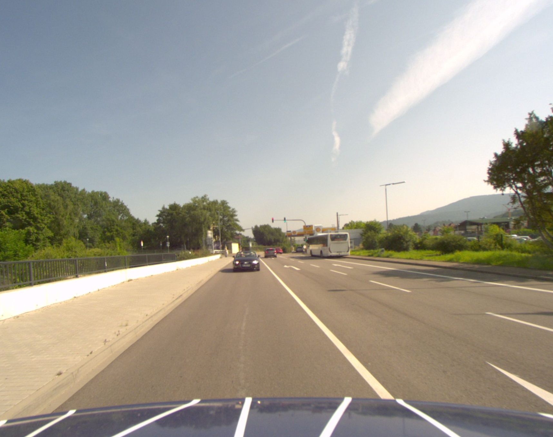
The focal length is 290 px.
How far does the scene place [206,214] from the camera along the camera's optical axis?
2910 inches

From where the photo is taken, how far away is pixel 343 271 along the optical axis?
18227 mm

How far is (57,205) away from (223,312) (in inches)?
2863

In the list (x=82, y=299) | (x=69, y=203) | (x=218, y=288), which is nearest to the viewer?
(x=82, y=299)

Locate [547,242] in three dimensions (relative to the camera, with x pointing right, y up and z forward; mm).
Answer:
(13822, -1372, 16574)

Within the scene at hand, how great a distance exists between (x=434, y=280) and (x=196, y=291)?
10.1 meters

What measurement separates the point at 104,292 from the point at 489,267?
18750mm

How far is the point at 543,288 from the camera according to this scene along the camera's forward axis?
10.4 m

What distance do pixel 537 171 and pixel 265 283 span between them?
52.1ft

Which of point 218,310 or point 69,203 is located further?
point 69,203

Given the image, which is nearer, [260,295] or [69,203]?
[260,295]

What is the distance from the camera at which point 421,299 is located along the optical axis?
29.1ft

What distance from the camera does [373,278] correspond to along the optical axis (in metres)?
14.3

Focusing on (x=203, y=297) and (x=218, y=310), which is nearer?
(x=218, y=310)

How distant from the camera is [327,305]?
8.15 m

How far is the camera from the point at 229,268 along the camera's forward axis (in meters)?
23.7

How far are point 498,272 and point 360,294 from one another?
8887mm

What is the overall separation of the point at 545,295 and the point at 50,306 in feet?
47.0

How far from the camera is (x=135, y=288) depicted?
11571mm

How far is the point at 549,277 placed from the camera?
1202 centimetres

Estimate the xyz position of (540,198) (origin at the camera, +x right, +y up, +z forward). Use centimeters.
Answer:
(1302, 90, 1626)

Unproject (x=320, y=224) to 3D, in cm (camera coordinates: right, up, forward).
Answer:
(769, -127, 5612)

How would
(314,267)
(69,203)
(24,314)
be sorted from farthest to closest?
(69,203) > (314,267) > (24,314)
